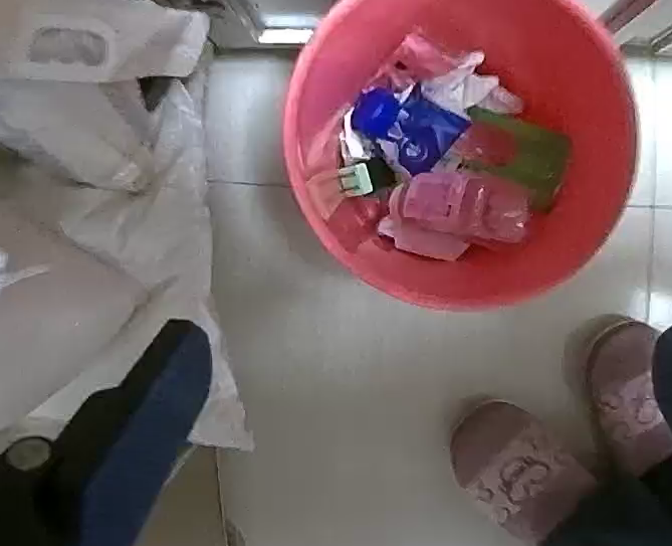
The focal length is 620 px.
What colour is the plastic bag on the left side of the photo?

The plastic bag is white.

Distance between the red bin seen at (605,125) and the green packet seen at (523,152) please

around 3 inches

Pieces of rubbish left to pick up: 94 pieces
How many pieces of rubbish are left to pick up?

There are 94 pieces of rubbish left to pick up.

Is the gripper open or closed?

It isn't clear, because only one side of the gripper can be seen.

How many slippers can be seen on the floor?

Two slippers

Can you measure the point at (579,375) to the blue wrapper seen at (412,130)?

around 12 inches

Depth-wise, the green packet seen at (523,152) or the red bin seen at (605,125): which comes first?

the red bin

